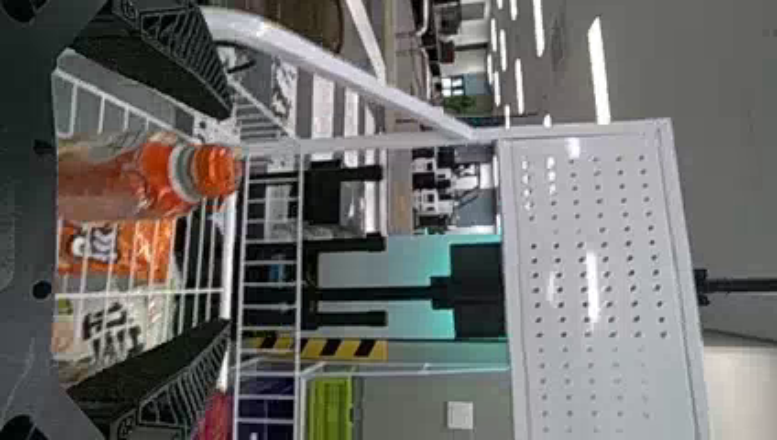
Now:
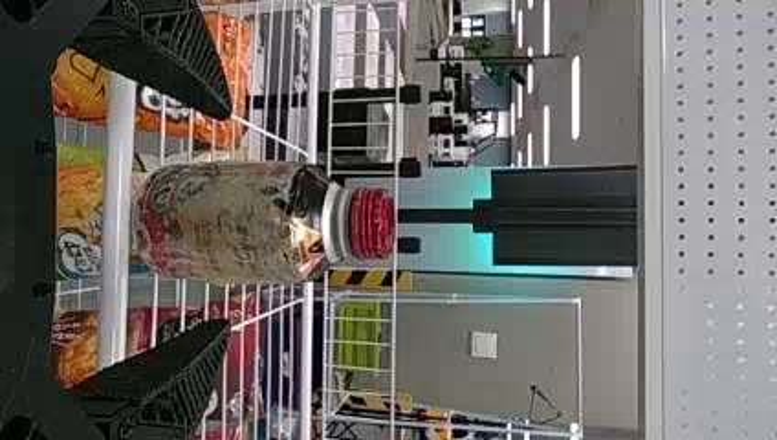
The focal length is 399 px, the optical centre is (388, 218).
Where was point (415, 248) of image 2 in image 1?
[382, 321]
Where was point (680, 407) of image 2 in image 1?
out of view
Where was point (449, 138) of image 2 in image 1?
[433, 193]
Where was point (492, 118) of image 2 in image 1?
[474, 171]
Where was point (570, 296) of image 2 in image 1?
hidden
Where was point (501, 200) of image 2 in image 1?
[459, 274]
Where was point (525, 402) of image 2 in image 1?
out of view
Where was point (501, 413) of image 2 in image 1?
out of view
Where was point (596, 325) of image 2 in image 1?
hidden
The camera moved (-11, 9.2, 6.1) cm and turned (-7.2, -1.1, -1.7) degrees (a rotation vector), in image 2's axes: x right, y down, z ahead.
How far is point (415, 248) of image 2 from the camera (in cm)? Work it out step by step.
In image 1: (382, 321)
Lens distortion: small
Without the rotation = (382, 321) rotated by (7.2, 1.1, 1.7) degrees = (387, 269)
Disparity in x = 387 - 415 = -28 px
Pixels from centre = 387 - 388 = -1 px
Depth = (focal length × move right - pixels from centre × move ahead) / disparity = (399 × (-11) - (-1) × 6.1) / (-28) = (-4389 - (-6.1)) / (-28) = -4382.9 / (-28) = 156.5 cm
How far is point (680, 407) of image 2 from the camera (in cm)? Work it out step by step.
In image 1: out of view, so can't triangulate
Depth by eye ≈ 36.5 cm
